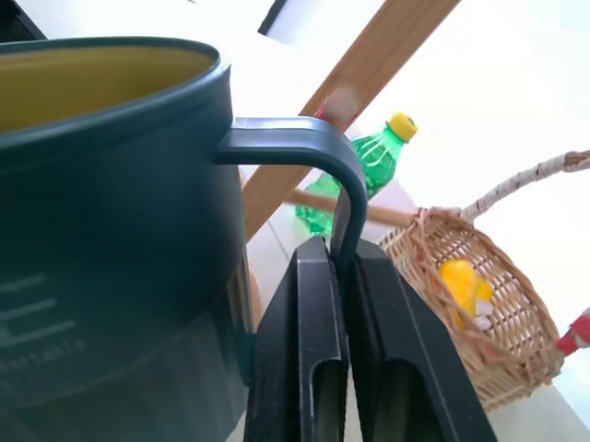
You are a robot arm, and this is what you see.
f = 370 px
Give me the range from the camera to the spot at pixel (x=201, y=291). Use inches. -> 3 inches from the camera.
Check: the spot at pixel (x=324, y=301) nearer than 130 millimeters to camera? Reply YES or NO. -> YES
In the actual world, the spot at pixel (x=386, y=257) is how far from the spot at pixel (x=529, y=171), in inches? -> Straight line: 12 inches.
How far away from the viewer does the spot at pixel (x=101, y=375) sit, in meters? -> Around 0.08 meters.
